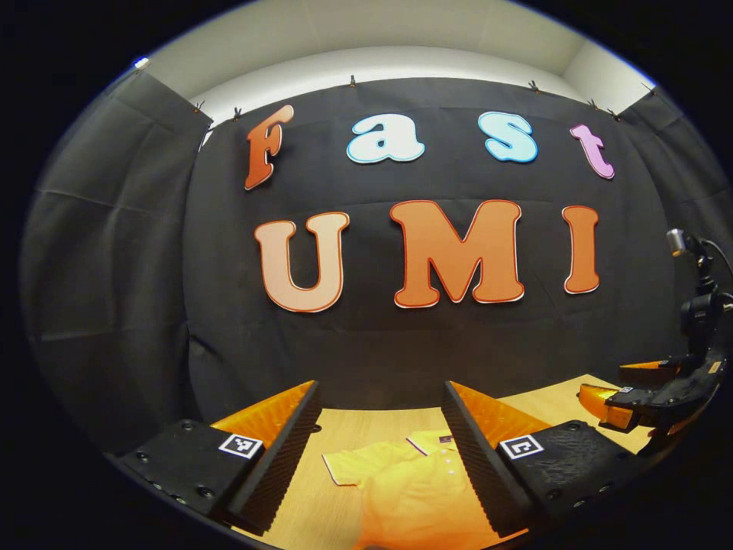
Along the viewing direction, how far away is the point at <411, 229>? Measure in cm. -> 64.8
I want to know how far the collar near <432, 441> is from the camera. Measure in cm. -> 45.1
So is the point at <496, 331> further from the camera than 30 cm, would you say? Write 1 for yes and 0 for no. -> 1
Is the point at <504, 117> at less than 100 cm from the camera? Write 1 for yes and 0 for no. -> 1
